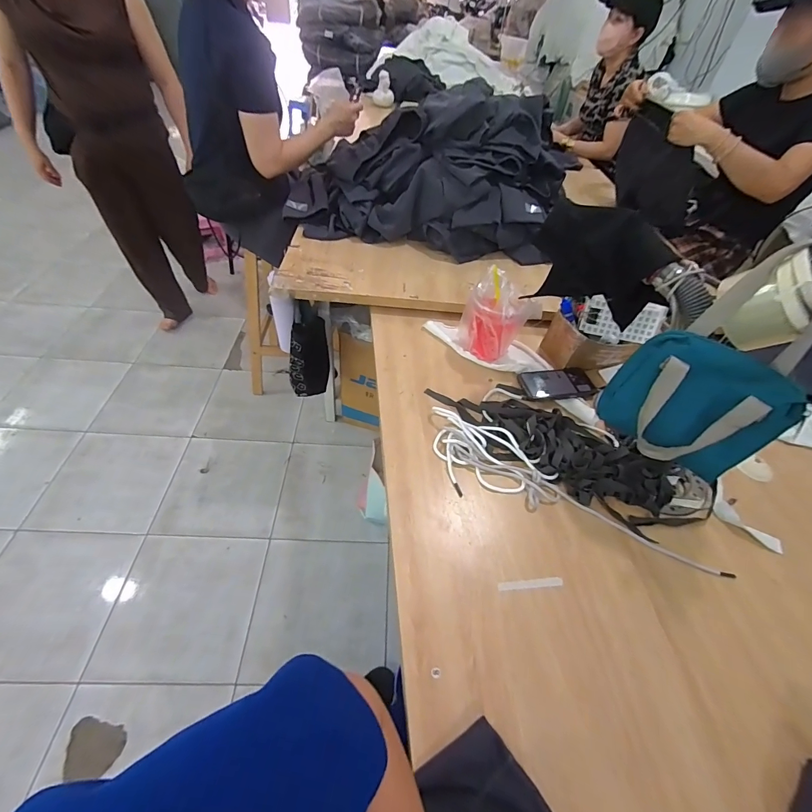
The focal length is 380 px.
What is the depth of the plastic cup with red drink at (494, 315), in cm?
80.4
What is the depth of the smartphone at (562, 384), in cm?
81.1
